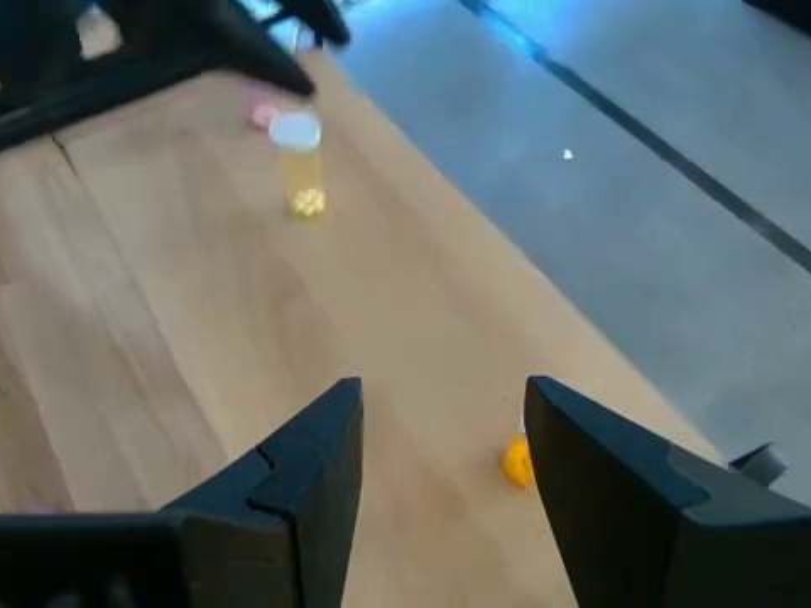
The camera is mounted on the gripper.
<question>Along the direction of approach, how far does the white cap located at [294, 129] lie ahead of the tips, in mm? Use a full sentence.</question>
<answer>Counting only the direction the gripper points, the white cap located at [294, 129] is ahead of the jaw tips by 205 millimetres.</answer>
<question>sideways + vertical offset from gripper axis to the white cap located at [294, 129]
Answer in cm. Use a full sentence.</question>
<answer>Aligning the claw with the white cap located at [294, 129] in the gripper frame takes 6.6 centimetres to the left and 4.1 centimetres up.</answer>
